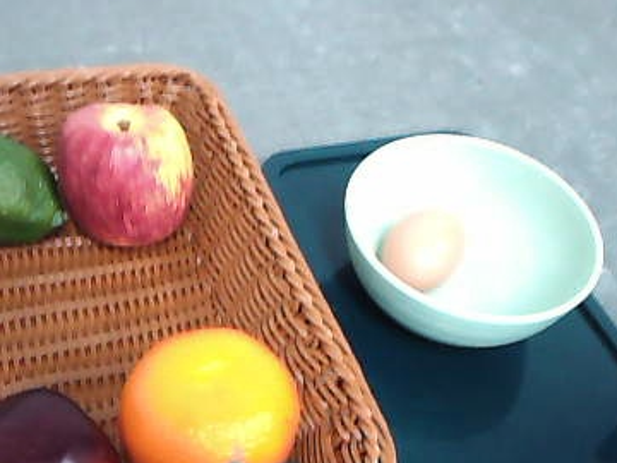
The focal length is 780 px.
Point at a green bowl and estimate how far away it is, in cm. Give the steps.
Position in the image: (479, 244)
Edges: (347, 240), (602, 240)
Size in the image = 602 - 347 = 255 px
Real size ≈ 13.8 cm
Depth = focal length · real size / size in the image = 780 · 13.8 / 255 = 42.2 cm
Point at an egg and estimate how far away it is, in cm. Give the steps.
Position in the image: (422, 251)
Edges: (399, 220), (451, 272)
Size in the image = √((451 - 399)² + (272 - 220)²) = 74 px
Real size ≈ 4.3 cm
Depth = focal length · real size / size in the image = 780 · 4.3 / 74 = 45.3 cm
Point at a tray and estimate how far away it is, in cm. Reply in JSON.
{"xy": [520, 414], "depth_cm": 41.0}
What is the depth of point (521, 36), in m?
0.648
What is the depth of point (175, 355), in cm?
32.4
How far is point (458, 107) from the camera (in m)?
0.577
